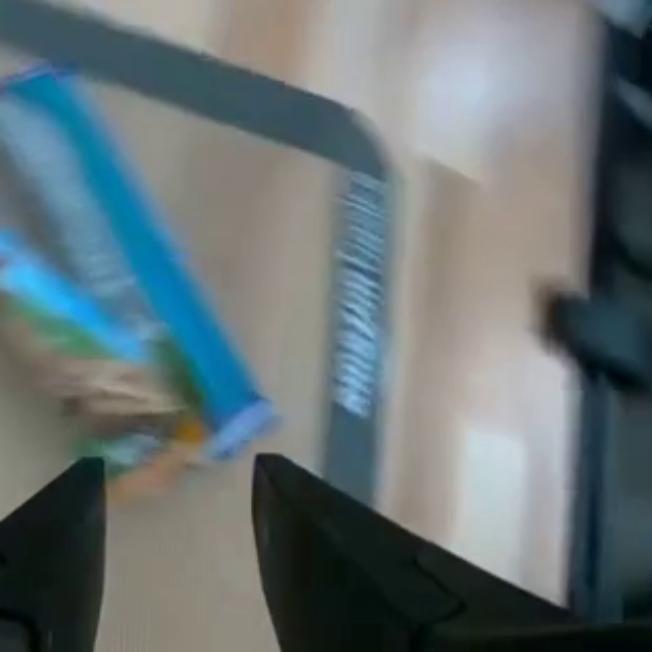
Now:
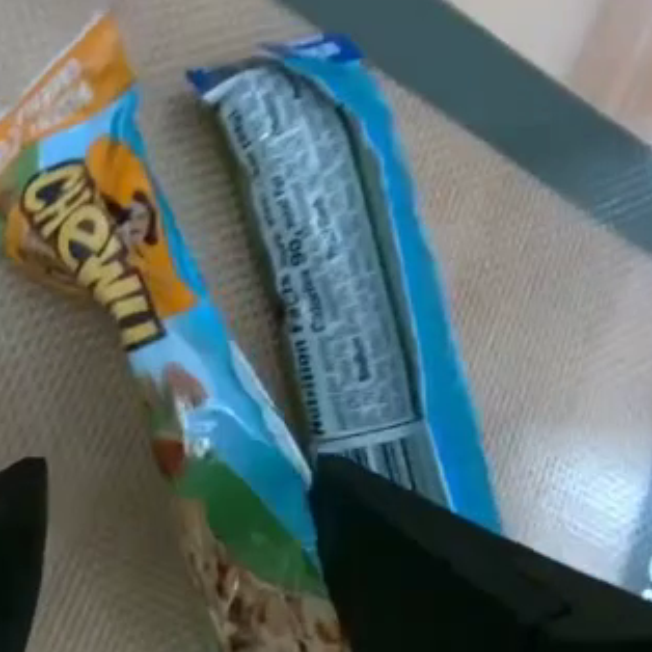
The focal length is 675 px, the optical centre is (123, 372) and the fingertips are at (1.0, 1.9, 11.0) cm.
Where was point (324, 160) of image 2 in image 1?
[48, 137]
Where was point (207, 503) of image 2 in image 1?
[28, 320]
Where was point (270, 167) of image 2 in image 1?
[17, 148]
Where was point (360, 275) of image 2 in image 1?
[84, 195]
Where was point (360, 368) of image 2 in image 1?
[100, 249]
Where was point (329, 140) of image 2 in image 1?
[51, 124]
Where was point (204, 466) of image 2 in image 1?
[15, 295]
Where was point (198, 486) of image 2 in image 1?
[17, 311]
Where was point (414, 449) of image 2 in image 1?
[144, 286]
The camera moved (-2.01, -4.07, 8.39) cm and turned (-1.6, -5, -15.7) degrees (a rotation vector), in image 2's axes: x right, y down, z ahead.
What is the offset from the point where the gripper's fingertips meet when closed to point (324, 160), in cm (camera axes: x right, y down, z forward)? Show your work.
Same point in image 1: (48, 137)
Lens distortion: small
Corrected for the turn = (48, 137) rotated by (1.6, 5, 15.7) degrees = (175, 113)
Disparity in x = 175 - 324 = -149 px
Pixels from centre = 175 - 123 = 52 px
Depth = (focal length · move right - pixels from centre · move ahead) / disparity = (675 · (-2.01) - 52 · 8.39) / (-149) = (-1356.75 - 436.28) / (-149) = -1793.03 / (-149) = 12.0 cm
Right of the camera = (x - centre x) · depth / focal length = (324 - 123) · 12.0 / 675 = 3.6 cm
Down from the camera = (y - centre y) · depth / focal length = (160 - 372) · 12.0 / 675 = -3.8 cm
From the fingertips = (right, down, depth) - fingertips = (3.6, -3.8, 12.0) - (1.0, 1.9, 11.0) = (2.6, -5.7, 1.0) cm
Between the fingers? no
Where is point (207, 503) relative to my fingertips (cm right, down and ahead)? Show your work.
Same point in image 1: (28, 320)
Lens distortion: small
Corrected for the turn = (28, 320) rotated by (1.6, 5, 15.7) degrees = (107, 286)
Disparity in y = 286 - 503 = -217 px
Pixels from centre = 286 - 372 = -86 px
Depth = (focal length · move down - pixels from centre · move ahead) / disparity = (675 · (-4.07) - (-86) · 8.39) / (-217) = (-2747.25 - (-721.54)) / (-217) = -2025.71 / (-217) = 9.3 cm
Right of the camera = (x - centre x) · depth / focal length = (207 - 123) · 9.3 / 675 = 1.2 cm
Down from the camera = (y - centre y) · depth / focal length = (503 - 372) · 9.3 / 675 = 1.8 cm
From the fingertips = (right, down, depth) - fingertips = (1.2, 1.8, 9.3) - (1.0, 1.9, 11.0) = (0.2, -0.1, -1.7) cm
Between the fingers? yes
